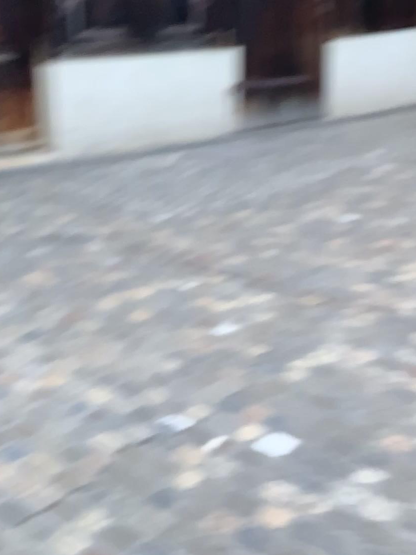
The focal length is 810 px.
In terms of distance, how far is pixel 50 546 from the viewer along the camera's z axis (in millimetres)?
2062

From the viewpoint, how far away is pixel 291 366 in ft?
9.70

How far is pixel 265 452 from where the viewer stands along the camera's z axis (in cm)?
243

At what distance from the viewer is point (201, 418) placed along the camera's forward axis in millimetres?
2618

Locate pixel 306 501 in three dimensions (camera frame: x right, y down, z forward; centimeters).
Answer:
(26, 58, 222)

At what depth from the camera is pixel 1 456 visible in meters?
2.43

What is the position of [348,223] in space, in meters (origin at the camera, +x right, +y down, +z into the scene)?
(0.82, -0.32, 4.75)

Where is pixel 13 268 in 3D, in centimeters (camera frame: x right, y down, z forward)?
(-97, -4, 401)

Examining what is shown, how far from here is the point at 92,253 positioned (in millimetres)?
4237

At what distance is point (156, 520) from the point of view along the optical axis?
2.15m

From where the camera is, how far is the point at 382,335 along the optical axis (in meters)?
3.20

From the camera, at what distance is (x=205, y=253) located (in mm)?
4230
